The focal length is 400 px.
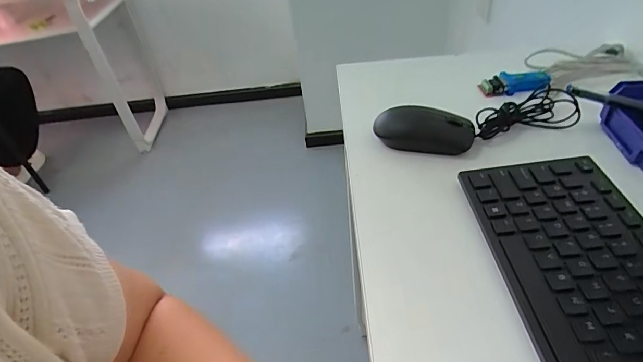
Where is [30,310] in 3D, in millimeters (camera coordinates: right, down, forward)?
(-147, 65, 197)

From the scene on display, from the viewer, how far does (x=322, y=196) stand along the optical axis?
1.834 metres

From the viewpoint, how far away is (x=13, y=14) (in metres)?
1.469

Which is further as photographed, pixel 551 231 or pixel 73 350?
pixel 551 231

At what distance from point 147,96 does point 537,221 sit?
1852 millimetres

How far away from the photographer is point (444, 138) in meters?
0.440

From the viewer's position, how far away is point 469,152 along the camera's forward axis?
43.6 centimetres

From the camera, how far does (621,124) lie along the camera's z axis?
428mm

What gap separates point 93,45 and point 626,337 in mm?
1720

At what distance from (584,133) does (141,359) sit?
48.5 centimetres

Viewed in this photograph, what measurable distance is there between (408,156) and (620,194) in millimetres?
191

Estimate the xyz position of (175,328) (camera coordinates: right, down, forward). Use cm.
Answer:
(-10.7, 10.7, 29.0)

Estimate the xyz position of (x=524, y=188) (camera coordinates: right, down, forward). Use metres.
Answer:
(0.187, 0.006, 0.374)

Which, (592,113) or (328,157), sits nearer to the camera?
(592,113)

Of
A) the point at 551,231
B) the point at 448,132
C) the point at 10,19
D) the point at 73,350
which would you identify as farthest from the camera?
the point at 10,19

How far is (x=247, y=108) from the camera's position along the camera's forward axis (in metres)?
1.930

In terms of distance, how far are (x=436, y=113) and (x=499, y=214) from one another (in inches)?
5.41

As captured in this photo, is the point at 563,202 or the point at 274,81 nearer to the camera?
the point at 563,202

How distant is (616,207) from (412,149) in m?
0.190

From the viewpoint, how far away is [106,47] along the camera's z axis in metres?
1.643

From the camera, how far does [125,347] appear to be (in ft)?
0.914

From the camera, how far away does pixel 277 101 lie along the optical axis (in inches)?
73.72

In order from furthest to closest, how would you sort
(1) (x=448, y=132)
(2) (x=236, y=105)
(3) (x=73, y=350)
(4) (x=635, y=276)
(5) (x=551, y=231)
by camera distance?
1. (2) (x=236, y=105)
2. (1) (x=448, y=132)
3. (5) (x=551, y=231)
4. (4) (x=635, y=276)
5. (3) (x=73, y=350)
